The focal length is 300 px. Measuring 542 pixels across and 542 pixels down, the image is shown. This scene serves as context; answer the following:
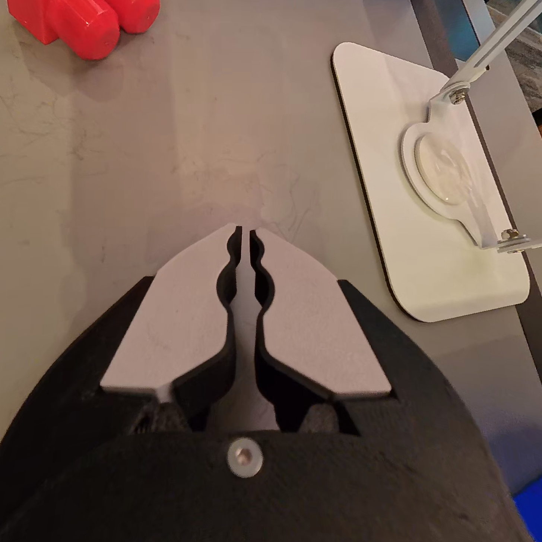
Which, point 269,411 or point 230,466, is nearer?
point 230,466

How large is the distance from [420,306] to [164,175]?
7.07 inches

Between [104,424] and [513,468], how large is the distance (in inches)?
10.60

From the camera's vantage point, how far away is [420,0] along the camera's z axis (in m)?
0.325

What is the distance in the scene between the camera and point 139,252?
0.434 feet

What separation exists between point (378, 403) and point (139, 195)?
0.419ft

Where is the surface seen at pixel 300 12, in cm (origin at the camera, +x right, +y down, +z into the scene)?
(2.3, -20.7, 22.4)

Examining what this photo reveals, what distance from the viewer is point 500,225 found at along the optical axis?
0.926 ft

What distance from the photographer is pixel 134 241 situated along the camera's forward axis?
132 millimetres

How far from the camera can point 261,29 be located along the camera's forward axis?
0.655ft

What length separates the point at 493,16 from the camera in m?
2.608

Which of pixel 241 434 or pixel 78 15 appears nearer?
pixel 241 434

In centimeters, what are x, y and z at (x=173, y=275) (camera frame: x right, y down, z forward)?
(-3.2, 0.1, 9.4)

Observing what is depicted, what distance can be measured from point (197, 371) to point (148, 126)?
0.134 metres

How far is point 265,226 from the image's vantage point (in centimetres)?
16.9

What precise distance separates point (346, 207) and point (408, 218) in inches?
2.14

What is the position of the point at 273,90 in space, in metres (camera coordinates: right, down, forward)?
(0.000, -0.123, 0.193)

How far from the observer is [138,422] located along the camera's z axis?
0.059m

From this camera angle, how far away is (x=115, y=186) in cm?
13.2

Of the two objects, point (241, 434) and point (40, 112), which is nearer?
point (241, 434)

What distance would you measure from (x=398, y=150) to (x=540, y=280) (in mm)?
187
